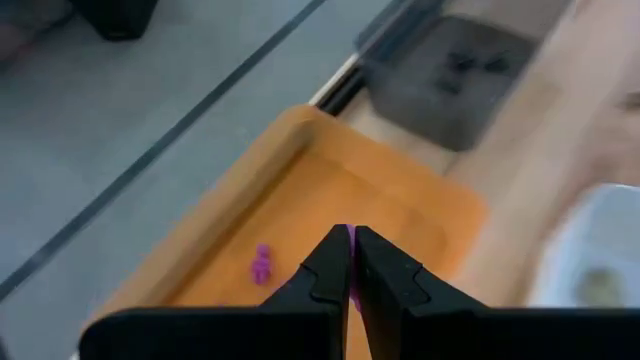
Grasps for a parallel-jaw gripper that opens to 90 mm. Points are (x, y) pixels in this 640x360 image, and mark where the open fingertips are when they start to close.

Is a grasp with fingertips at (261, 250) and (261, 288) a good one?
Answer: No

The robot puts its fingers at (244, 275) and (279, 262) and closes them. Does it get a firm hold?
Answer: Yes

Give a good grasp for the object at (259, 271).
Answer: [[244, 270], [278, 260]]

